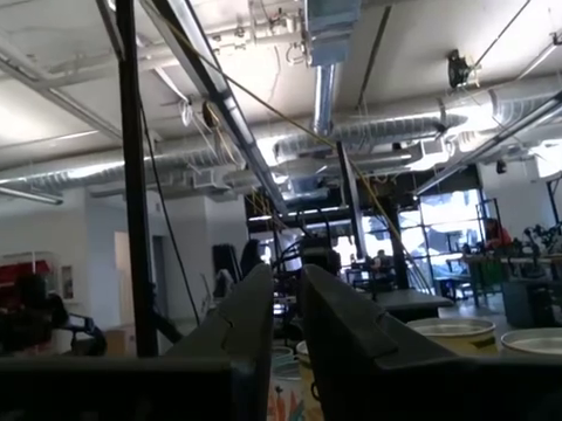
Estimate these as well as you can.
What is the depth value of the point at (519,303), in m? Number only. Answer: 4.495
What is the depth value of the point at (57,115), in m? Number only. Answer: 3.840
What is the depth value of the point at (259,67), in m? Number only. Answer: 3.356
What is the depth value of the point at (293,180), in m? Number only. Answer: 5.672
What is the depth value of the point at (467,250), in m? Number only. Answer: 5.359
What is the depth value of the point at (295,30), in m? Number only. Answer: 2.763
